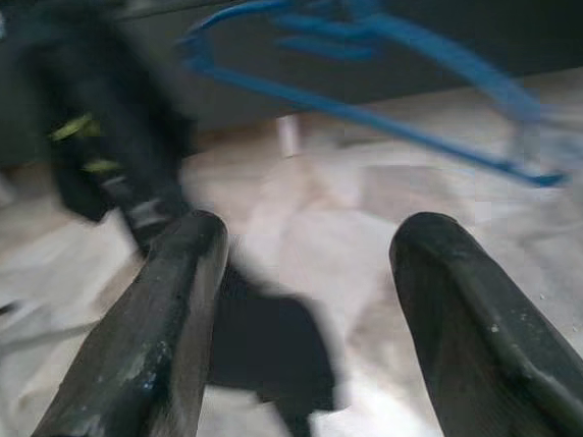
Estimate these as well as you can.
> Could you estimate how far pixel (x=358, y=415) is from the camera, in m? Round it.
approx. 0.75 meters
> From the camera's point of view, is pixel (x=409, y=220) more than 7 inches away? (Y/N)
N
